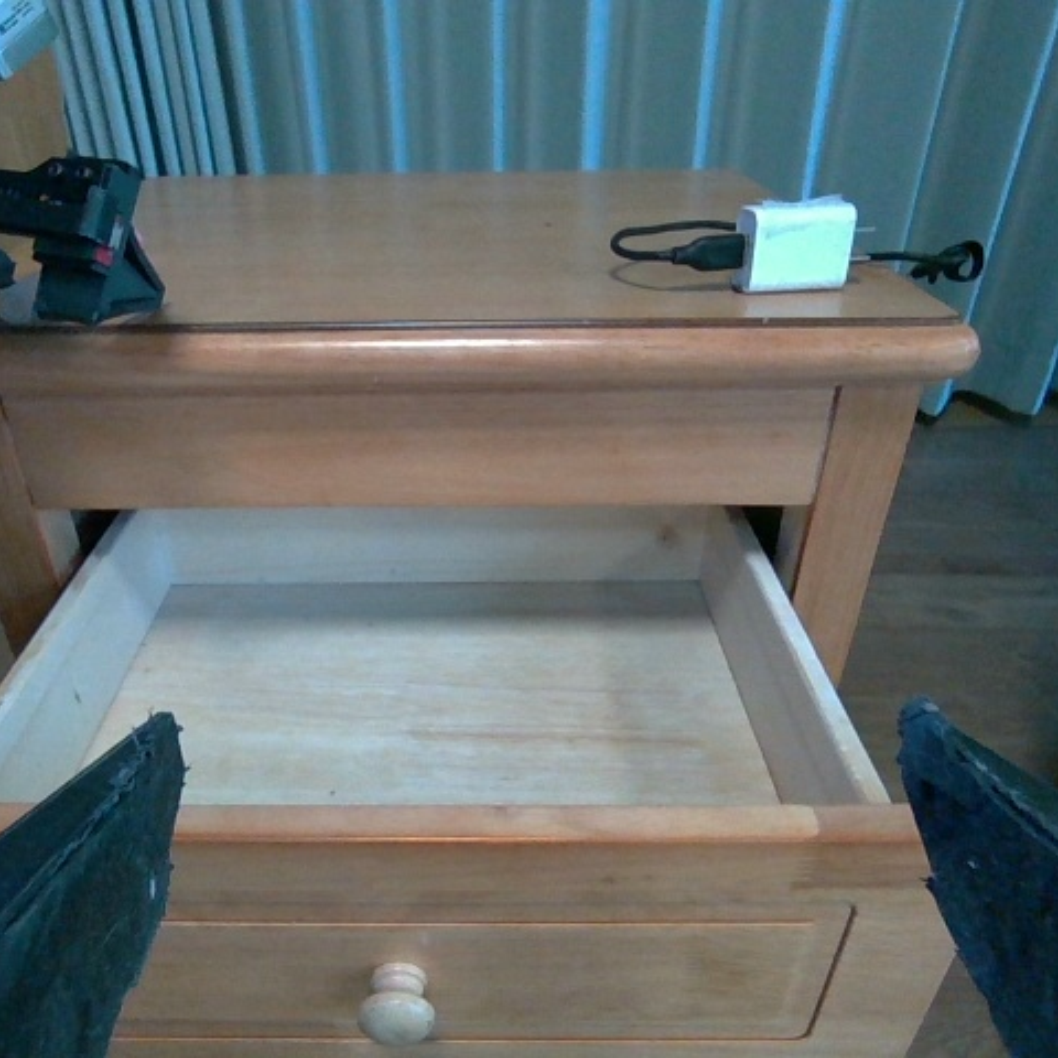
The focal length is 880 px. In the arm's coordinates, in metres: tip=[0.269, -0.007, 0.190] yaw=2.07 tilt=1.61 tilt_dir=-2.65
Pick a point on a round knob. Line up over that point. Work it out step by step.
Round knob: at (397, 1006)
Spot straight below the gripper: below the image
Gap right in the image: about -0.033 m
Gap up in the image: about 0.099 m
Image right, in the arm's axes = (cos(yaw), sin(yaw)) = (cos(2.07), sin(2.07)) = (-0.479, 0.878)
Image up, in the arm's axes = (-sin(yaw), cos(yaw)) = (-0.878, -0.479)
Move = gap right * image right + gap up * image up = -0.033 * (-0.479, 0.878) + 0.099 * (-0.878, -0.479) = (-0.071, -0.076) m
Goal = tip + move = (0.269, -0.007) + (-0.071, -0.076) = (0.198, -0.083) m
Length of the move = sqrt((-0.071)^2 + (-0.076)^2) = 0.104 m
Lined up before the move (within 0.02 m)? 0.104 >= 0.02, so no
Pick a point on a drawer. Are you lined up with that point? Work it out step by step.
Drawer: at (411, 834)
Spot straight below the gripper: below the image
Gap right in the image: about -0.025 m
Gap up in the image: about 0.113 m
Image right, in the arm's axes = (cos(yaw), sin(yaw)) = (cos(2.07), sin(2.07)) = (-0.479, 0.878)
Image up, in the arm's axes = (-sin(yaw), cos(yaw)) = (-0.878, -0.479)
Move = gap right * image right + gap up * image up = -0.025 * (-0.479, 0.878) + 0.113 * (-0.878, -0.479) = (-0.087, -0.076) m
Goal = tip + move = (0.269, -0.007) + (-0.087, -0.076) = (0.182, -0.083) m
Length of the move = sqrt((-0.087)^2 + (-0.076)^2) = 0.116 m
Lined up (within 0.02 m)? 0.116 >= 0.02, so no
